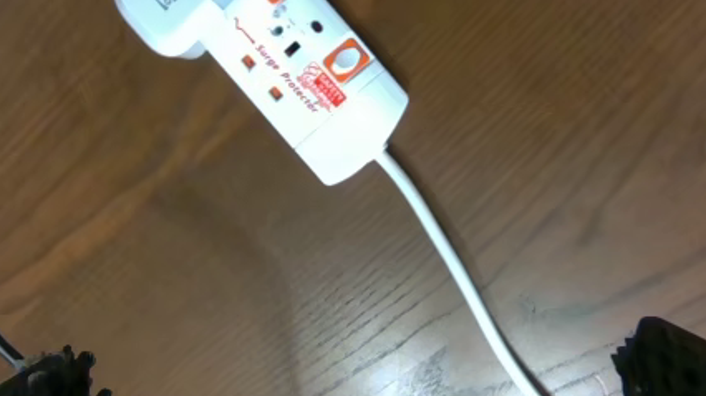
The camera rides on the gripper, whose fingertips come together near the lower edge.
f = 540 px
remaining fingertip advance to the white adapter at (237, 5)? Answer in mm.
Answer: Approximately 219 mm.
How big is the sideways gap from the hand to the white adapter at (237, 5), and which way? Answer in mm.
Answer: Left: 53 mm.
vertical gripper-frame offset to the white adapter at (237, 5)? Answer in mm.
Answer: Up: 41 mm.
